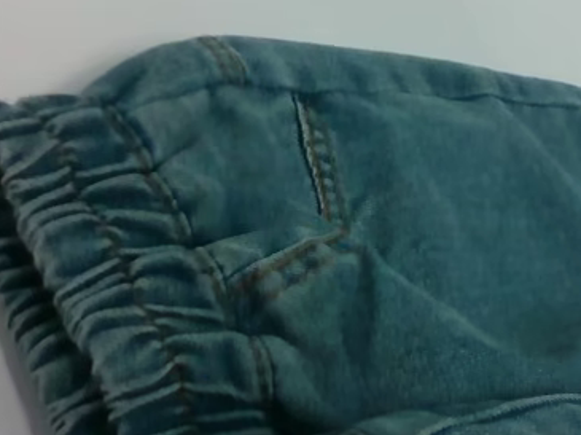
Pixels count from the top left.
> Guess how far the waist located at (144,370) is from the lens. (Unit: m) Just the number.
0.205
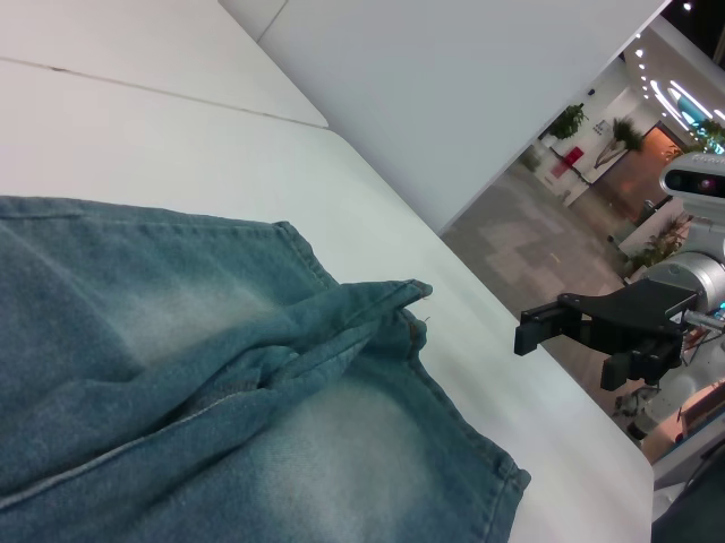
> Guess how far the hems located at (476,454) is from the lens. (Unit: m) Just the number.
0.506
